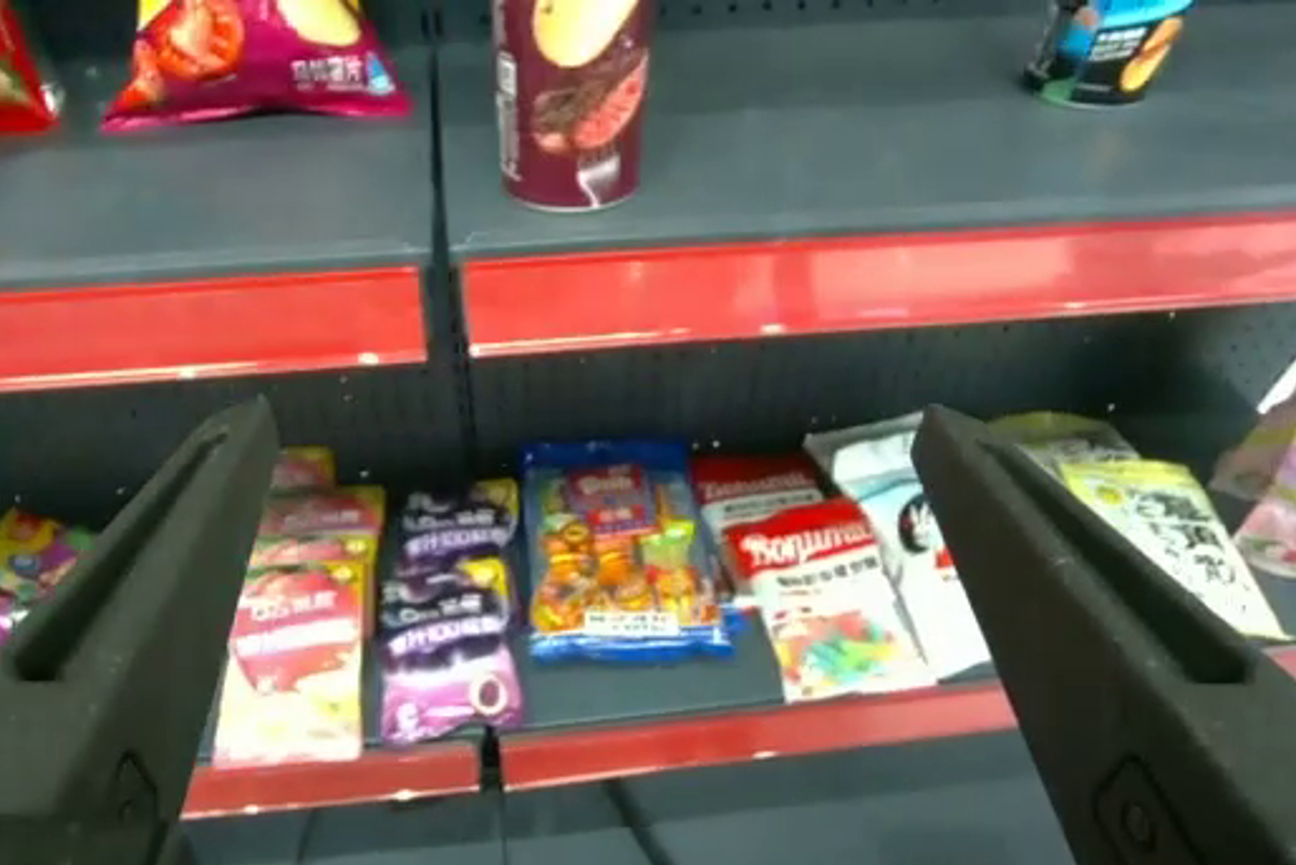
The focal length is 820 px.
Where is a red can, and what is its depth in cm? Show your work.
Location: (571, 41)
Edge pixels: (497, 105), (641, 105)
Size in the image = 641 - 497 = 144 px
Physical size ≈ 6.1 cm
Depth = focal length * physical size / size in the image = 820 * 6.1 / 144 = 34.7 cm
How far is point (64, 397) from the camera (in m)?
0.729
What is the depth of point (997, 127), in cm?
42.6
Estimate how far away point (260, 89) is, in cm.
44.9
